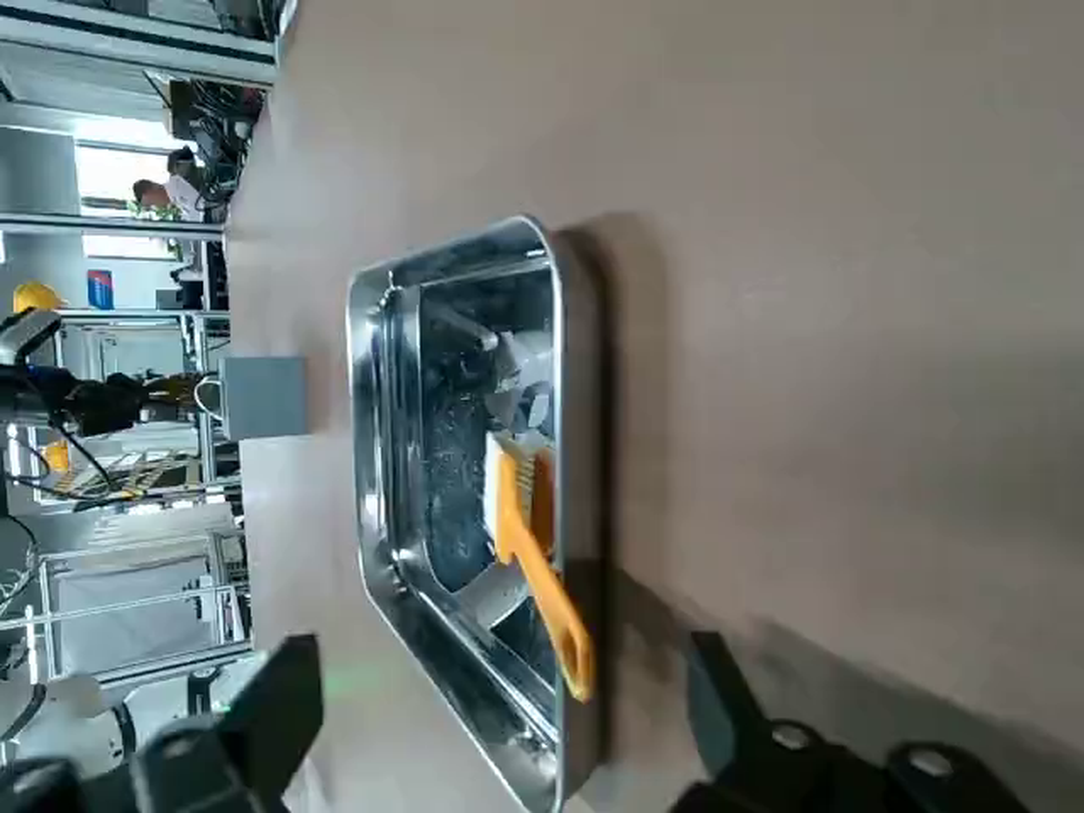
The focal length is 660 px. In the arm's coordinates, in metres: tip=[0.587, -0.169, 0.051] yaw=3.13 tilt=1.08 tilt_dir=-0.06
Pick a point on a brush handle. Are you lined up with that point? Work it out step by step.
Brush handle: pixel (573, 644)
Going straight down, the gripper lands at: (685, 598)
Offset right in the image: about -0.008 m
Offset up in the image: about -0.010 m
Image right, in the arm's axes = (cos(yaw), sin(yaw)) = (cos(3.13), sin(3.13)) = (-1.000, 0.012)
Image up, in the arm's axes = (-sin(yaw), cos(yaw)) = (-0.012, -1.000)
Move = offset right * image right + offset up * image up = -0.008 * (-1.000, 0.012) + (-0.010) * (-0.012, -1.000) = (0.008, 0.010) m
New position = tip + move = (0.587, -0.169) + (0.008, 0.010) = (0.595, -0.159) m
Distance to move = sqrt(0.008^2 + 0.010^2) = 0.013 m
Lined up (within 0.02 m)? 0.013 < 0.02, so yes
